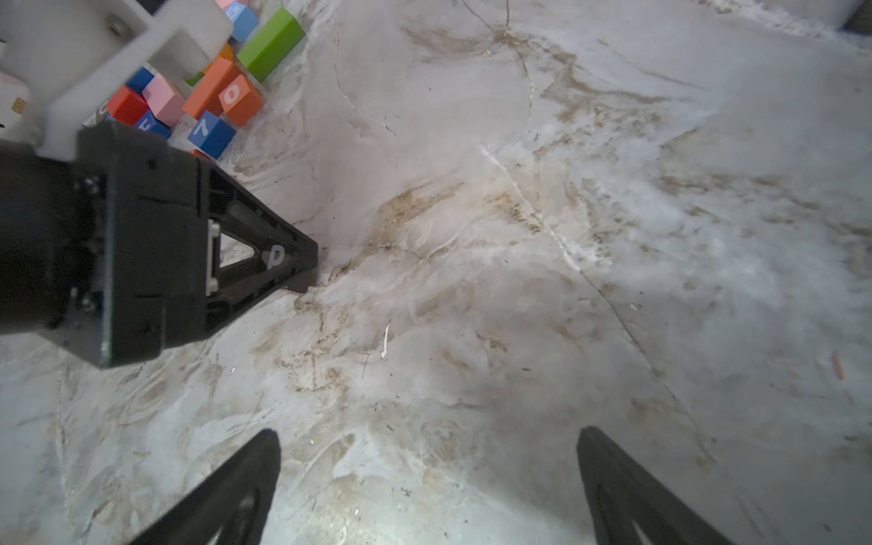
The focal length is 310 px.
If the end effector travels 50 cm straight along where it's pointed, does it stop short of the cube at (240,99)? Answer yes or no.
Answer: No.
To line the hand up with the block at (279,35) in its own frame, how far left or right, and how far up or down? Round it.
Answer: Left 13 cm and up 14 cm.
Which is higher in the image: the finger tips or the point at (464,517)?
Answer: The finger tips.
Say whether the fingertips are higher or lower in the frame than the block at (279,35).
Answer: Lower.
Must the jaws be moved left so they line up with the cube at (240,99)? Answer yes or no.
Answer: Yes.
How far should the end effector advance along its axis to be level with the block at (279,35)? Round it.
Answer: Approximately 26 cm.
